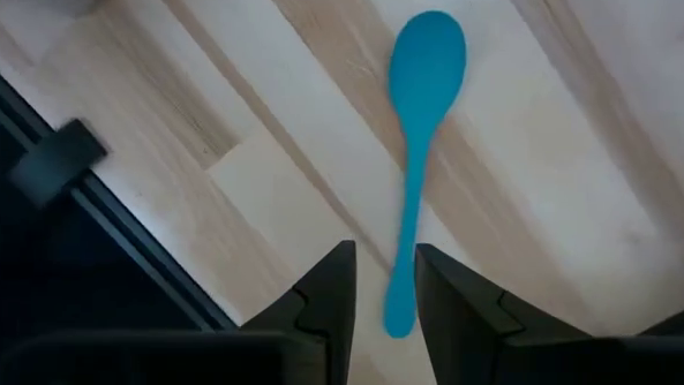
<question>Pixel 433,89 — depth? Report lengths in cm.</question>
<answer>17.9 centimetres</answer>
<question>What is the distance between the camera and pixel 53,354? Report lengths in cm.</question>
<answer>3.5 centimetres</answer>
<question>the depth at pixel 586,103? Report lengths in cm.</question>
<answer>18.3 centimetres</answer>
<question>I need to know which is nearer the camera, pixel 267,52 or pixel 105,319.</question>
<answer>Pixel 267,52</answer>
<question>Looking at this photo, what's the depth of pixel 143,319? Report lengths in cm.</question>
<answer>23.9 centimetres</answer>
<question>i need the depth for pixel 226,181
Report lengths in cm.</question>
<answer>21.2 centimetres</answer>
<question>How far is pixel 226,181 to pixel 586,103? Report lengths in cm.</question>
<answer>19.3 centimetres</answer>
